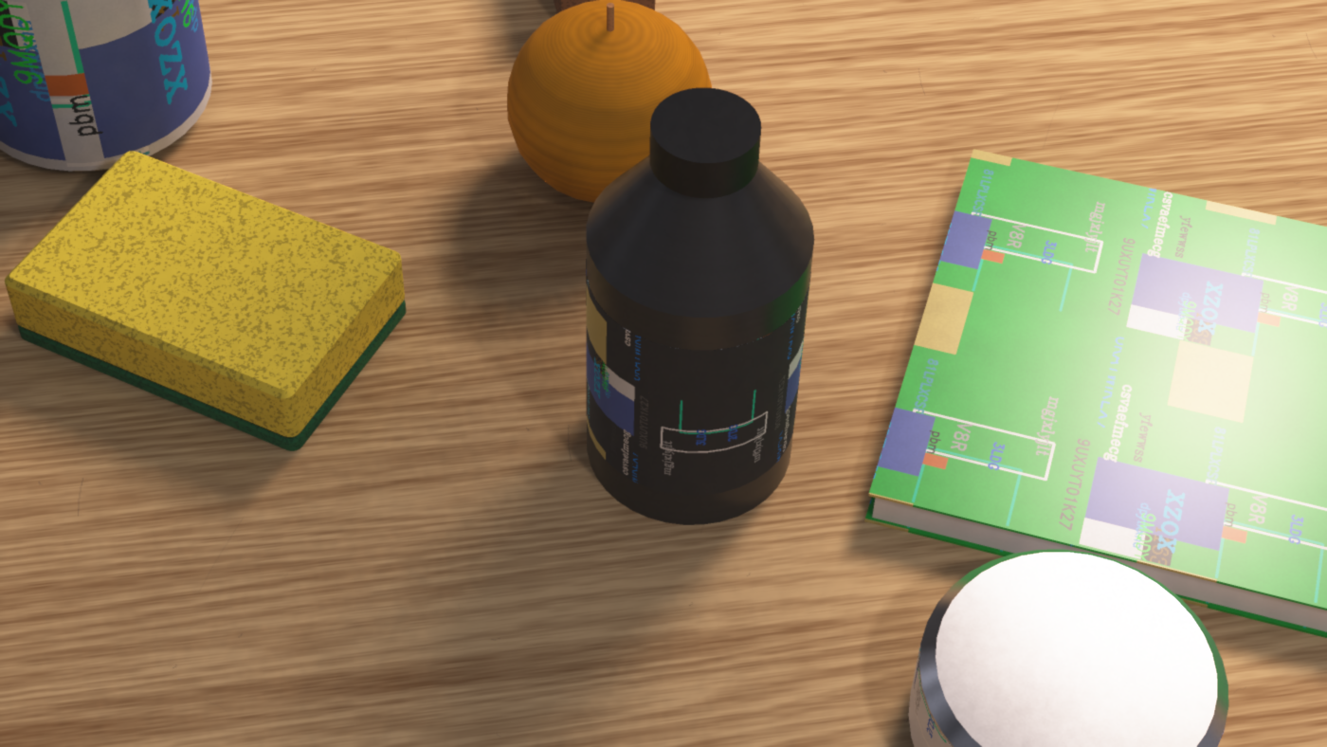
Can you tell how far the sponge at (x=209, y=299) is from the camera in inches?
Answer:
26.9
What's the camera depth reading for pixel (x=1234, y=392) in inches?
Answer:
27.1
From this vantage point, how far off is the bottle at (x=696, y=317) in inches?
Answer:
23.4
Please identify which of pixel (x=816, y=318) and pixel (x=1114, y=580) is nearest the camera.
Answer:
pixel (x=1114, y=580)
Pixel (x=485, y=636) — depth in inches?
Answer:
25.1
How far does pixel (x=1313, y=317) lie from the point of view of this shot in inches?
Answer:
28.0
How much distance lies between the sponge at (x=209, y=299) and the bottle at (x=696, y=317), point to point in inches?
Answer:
7.0
